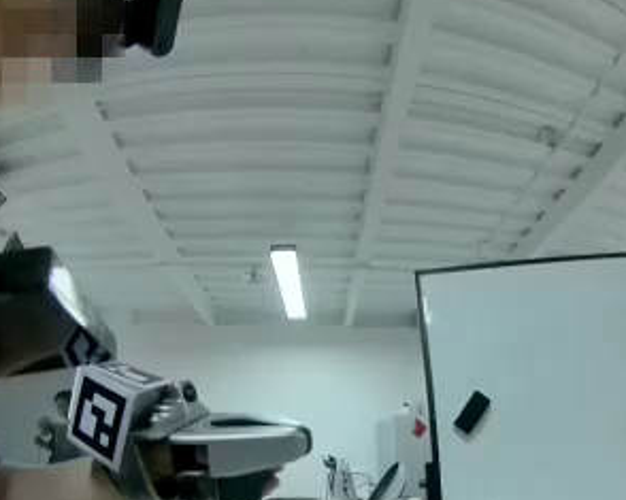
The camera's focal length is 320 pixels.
<question>Depth reading at the spot at (377, 343)?</question>
<answer>About 406 cm.</answer>
<question>The spot at (314, 56) from the spot at (365, 54), distance?</question>
<answer>About 26 cm.</answer>
<question>Which sits in front relative to the camera, the whiteboard @ (599, 405) or the spot at (397, 98)?</question>
<answer>The whiteboard @ (599, 405).</answer>
